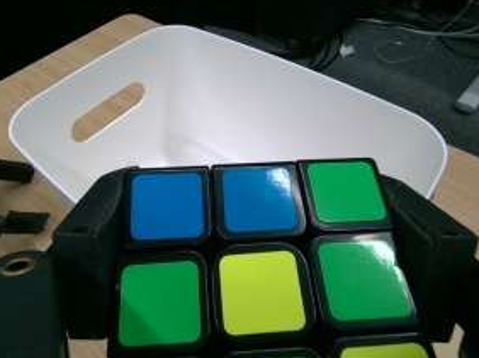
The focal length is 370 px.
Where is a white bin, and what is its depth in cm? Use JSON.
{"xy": [233, 107], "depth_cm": 34.8}
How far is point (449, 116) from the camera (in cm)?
135.8
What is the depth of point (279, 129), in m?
0.326
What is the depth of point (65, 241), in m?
0.069
